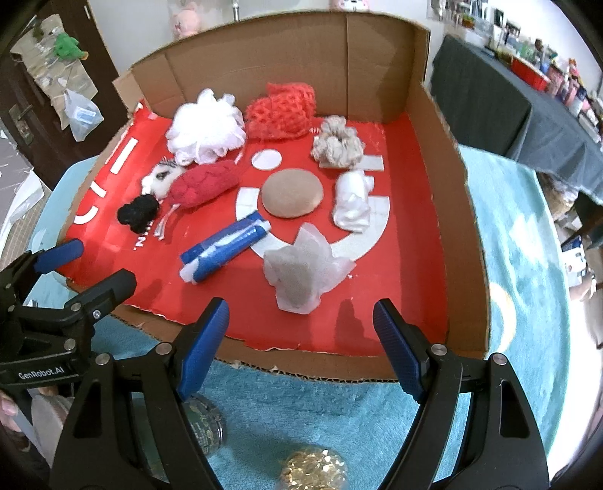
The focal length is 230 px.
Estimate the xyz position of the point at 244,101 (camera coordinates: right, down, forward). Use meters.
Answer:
(-0.068, -0.171, 0.245)

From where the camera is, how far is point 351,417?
0.121 meters

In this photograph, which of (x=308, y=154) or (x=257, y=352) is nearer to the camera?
(x=257, y=352)

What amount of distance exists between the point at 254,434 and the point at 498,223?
0.944 ft

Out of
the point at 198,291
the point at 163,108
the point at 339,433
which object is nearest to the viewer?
the point at 339,433

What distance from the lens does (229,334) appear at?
151 mm

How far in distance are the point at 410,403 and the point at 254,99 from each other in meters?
0.337

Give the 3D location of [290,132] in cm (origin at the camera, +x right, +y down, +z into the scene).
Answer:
(-1.0, -11.7, 23.3)

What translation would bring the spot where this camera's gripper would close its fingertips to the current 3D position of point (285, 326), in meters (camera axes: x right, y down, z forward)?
(-0.011, 0.023, 0.024)

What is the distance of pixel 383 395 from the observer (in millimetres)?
126

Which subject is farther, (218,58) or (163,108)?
(163,108)

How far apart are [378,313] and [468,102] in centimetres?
87.5

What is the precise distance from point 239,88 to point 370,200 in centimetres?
20.0

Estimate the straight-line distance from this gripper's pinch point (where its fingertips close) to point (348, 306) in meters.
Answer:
0.044

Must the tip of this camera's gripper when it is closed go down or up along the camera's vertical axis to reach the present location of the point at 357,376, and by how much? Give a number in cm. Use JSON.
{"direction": "down", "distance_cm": 3.2}

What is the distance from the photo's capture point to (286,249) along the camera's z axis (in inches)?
6.55

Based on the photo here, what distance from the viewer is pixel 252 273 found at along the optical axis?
0.176 meters

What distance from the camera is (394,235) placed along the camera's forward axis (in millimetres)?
178

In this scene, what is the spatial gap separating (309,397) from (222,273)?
0.115 metres

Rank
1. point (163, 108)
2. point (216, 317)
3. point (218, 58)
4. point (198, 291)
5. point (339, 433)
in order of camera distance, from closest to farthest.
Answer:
1. point (216, 317)
2. point (339, 433)
3. point (198, 291)
4. point (218, 58)
5. point (163, 108)

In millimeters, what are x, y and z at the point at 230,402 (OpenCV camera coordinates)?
(-50, 117, 133)

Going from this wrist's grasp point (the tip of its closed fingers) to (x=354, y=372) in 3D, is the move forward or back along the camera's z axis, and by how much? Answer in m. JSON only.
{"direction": "back", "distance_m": 0.023}

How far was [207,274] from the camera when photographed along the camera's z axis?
6.59 inches

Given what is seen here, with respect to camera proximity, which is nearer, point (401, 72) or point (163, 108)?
point (401, 72)

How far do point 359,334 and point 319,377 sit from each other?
0.054 meters

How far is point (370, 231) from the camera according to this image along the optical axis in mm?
182

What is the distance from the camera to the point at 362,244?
17.7cm
